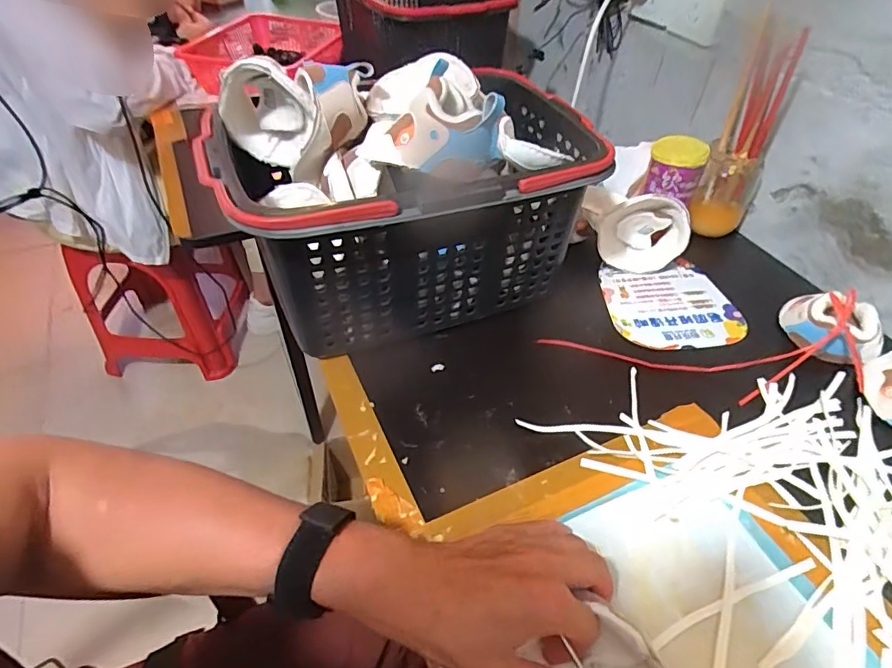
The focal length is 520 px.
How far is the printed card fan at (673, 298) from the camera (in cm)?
61.6
